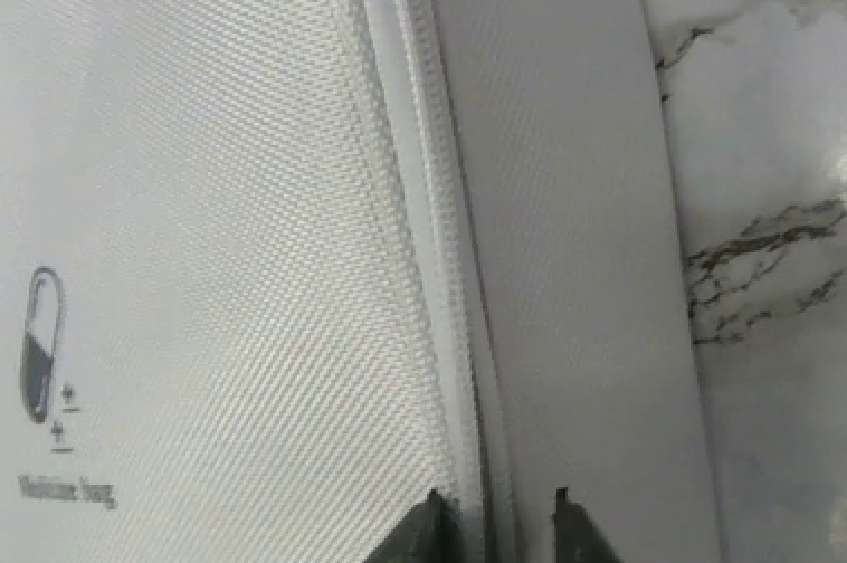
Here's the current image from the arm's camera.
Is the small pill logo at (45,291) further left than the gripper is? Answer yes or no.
Yes
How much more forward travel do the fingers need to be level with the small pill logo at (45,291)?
6.9 cm from the fingertips.
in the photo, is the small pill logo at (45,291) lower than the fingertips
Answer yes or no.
No.
